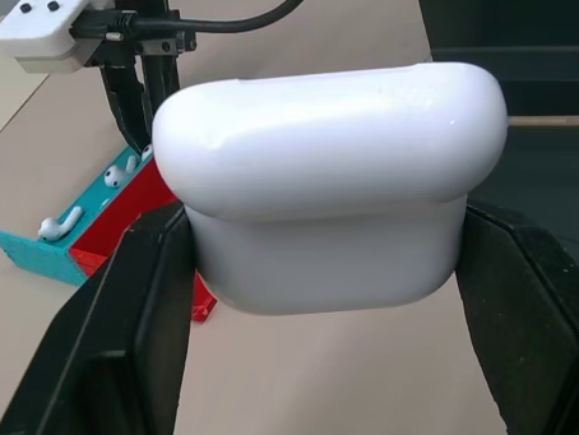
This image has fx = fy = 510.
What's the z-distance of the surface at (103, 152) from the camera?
~37.5 cm
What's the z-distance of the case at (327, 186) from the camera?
~7.3 cm
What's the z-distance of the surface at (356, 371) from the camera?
~20.2 cm
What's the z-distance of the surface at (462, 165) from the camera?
~7.2 cm
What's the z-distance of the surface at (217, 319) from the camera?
~23.8 cm
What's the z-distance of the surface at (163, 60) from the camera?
~29.2 cm
